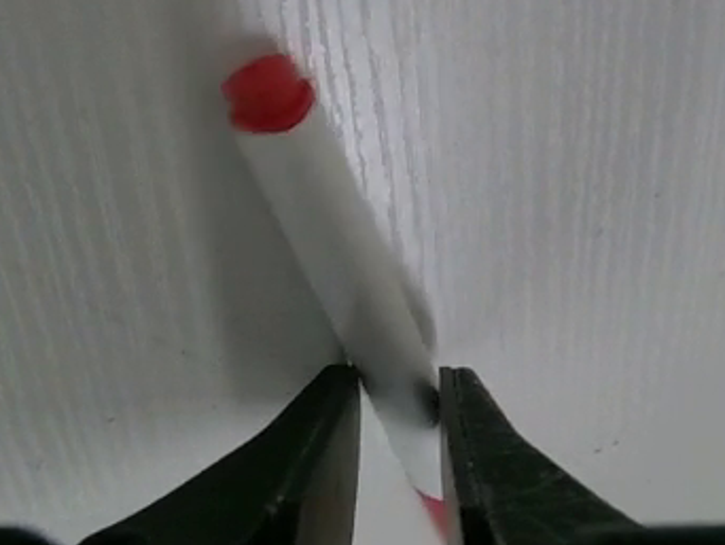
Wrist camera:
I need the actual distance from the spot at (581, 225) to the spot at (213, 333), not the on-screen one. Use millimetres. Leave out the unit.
67
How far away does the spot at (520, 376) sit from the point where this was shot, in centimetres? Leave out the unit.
16.2
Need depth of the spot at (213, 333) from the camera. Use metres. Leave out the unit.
0.134
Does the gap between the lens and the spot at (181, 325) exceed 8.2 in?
no
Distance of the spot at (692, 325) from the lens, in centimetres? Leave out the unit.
17.1
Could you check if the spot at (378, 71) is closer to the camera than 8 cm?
no
